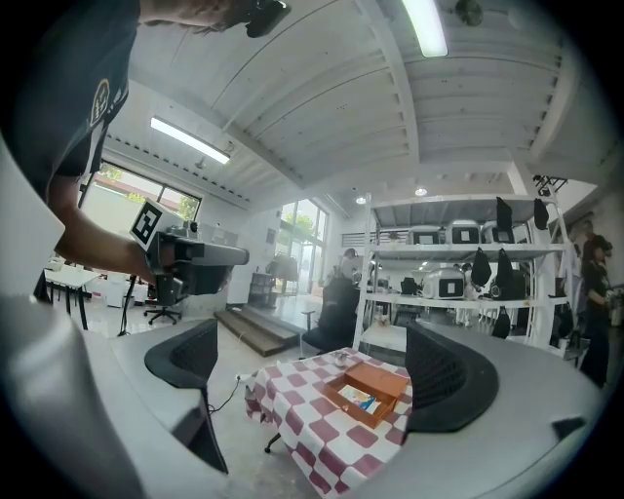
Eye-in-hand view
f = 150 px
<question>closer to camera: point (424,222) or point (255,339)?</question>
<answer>point (424,222)</answer>
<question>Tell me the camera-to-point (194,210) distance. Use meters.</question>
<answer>2.87 meters</answer>
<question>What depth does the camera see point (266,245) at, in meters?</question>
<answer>4.22 meters</answer>
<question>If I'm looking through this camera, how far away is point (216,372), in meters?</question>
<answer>1.10 meters</answer>
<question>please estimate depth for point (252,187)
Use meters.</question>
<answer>3.03 meters</answer>
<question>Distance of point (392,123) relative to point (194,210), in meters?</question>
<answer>4.04 meters</answer>
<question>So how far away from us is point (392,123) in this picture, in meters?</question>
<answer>1.26 meters</answer>
